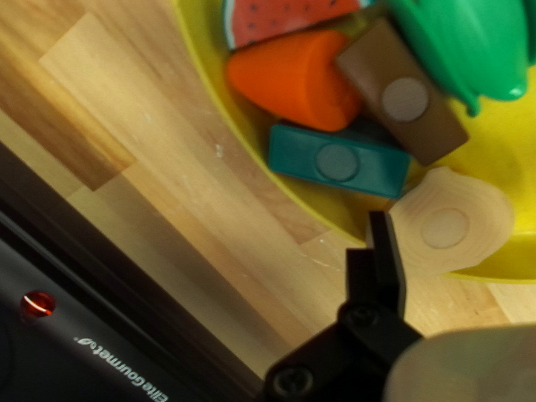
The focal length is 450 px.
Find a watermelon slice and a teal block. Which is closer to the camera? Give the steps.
Watermelon slice: at (282, 16), depth ~ 14.4 cm
Teal block: at (366, 168), depth ~ 16.6 cm
Comparison: 14.4 < 16.6
Closer: watermelon slice
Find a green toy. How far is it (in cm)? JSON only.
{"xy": [486, 46], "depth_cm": 13.7}
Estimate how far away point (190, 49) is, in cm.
15.2
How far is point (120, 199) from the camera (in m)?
0.23
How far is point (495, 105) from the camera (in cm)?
17.7
